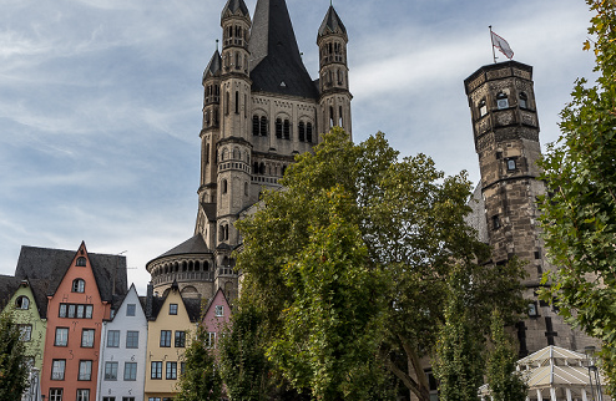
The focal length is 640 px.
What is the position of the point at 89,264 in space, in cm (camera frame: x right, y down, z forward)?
(-1641, 482, 4695)

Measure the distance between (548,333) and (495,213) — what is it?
24.9 ft

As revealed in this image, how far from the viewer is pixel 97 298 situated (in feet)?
152

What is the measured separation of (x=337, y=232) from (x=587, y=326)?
7879 mm

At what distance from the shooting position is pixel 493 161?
39.7m

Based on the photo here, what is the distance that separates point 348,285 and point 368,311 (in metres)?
0.98

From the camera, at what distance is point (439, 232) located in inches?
1409

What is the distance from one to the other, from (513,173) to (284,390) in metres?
23.6

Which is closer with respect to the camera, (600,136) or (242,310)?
(600,136)

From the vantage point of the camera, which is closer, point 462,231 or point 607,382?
point 607,382

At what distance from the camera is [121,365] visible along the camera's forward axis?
44514 millimetres

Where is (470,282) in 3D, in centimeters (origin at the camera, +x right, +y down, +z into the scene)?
(918, 462, 3658)

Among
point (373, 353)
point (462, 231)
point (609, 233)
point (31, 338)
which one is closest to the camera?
point (609, 233)

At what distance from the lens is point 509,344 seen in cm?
2697

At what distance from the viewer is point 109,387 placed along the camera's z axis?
4368 cm

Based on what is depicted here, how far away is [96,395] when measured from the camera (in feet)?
142

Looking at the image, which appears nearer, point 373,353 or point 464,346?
point 373,353

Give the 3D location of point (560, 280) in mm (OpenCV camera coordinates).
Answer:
(4011, 1281, 10371)

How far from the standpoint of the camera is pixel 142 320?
46.2 meters

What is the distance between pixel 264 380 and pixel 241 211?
146 ft

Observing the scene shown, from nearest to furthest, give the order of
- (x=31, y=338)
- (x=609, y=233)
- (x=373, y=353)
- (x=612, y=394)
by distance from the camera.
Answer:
1. (x=609, y=233)
2. (x=373, y=353)
3. (x=612, y=394)
4. (x=31, y=338)

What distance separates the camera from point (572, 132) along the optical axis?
10.5 m

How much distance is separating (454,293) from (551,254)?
16.9 m
